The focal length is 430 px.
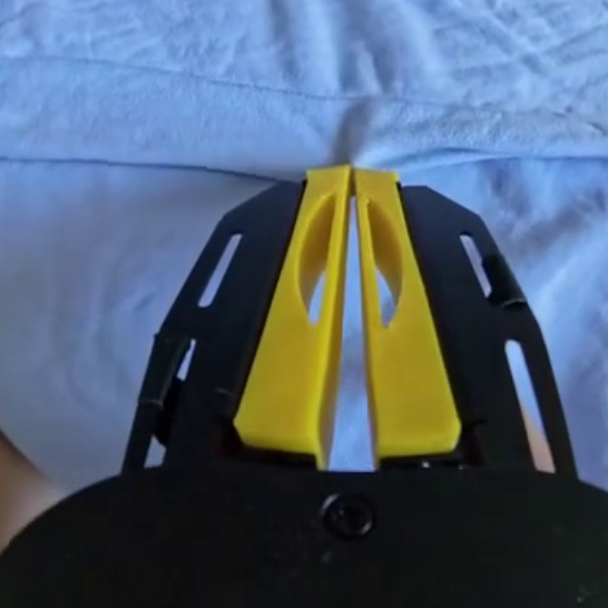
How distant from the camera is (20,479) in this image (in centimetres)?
23.0

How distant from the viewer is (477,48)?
0.253 m

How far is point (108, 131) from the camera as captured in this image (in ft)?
0.797

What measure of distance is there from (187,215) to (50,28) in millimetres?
182

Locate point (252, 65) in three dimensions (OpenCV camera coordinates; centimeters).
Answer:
(-3.7, -15.0, 25.1)

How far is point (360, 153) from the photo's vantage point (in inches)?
9.84

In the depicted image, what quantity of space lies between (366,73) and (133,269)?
189 mm

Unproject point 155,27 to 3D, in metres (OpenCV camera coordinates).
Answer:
(-0.109, -0.181, 0.250)

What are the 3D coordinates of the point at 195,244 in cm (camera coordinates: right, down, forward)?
(-6.2, -3.1, 24.3)

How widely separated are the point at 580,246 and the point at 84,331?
309mm

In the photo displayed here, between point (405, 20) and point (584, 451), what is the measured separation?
1.023 feet

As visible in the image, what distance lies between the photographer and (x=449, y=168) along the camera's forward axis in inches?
10.02

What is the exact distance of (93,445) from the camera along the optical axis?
234mm

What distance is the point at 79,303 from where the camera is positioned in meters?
0.238

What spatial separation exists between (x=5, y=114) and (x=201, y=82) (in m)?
0.139

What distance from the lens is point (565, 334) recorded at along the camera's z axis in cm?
24.4

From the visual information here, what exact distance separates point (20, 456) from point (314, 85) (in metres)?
0.292

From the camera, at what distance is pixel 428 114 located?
25.0 cm
